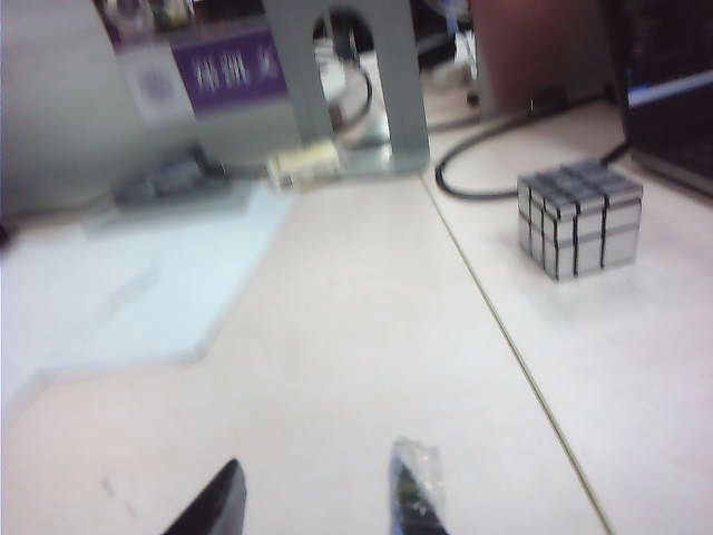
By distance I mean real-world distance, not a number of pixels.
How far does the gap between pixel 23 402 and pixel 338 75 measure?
23.28 inches

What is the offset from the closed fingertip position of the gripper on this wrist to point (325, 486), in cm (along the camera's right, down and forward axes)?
(-0.9, 6.8, 14.6)

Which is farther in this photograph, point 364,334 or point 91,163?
point 91,163

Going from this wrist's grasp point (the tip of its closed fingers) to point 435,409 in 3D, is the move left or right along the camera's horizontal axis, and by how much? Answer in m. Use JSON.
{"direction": "right", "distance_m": 0.047}

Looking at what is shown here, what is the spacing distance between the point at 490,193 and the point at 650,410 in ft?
0.849

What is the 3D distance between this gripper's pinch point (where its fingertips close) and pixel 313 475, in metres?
0.167

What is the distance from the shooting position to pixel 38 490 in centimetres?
27.0

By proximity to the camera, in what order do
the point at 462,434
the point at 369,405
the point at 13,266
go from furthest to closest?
the point at 13,266, the point at 369,405, the point at 462,434

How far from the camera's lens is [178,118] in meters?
0.593

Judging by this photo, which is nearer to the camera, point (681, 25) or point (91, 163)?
point (681, 25)

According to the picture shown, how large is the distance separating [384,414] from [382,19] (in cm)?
40.7

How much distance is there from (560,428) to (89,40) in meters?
0.585

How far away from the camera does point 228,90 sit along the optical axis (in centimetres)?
57.9

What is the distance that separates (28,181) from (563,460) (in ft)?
2.190

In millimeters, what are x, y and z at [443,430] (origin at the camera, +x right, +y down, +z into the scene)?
(41, 84, 257)

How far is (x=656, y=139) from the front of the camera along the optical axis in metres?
0.450

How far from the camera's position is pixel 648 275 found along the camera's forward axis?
1.085 ft

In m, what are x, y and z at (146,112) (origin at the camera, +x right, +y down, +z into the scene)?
(-0.250, -0.177, 0.587)

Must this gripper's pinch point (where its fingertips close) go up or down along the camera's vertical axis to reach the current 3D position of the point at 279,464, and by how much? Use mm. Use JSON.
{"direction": "down", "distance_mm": 63}

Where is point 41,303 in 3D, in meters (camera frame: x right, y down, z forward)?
(-0.280, 0.033, 0.445)

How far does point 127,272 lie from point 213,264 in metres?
0.085

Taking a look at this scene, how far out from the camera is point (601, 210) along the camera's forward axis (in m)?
0.318

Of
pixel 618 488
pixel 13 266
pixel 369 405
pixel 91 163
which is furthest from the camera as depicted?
pixel 91 163

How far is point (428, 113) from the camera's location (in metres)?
0.709

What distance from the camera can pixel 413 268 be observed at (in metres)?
0.389

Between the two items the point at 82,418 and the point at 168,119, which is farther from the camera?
the point at 168,119

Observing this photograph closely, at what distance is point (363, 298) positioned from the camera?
1.206 feet
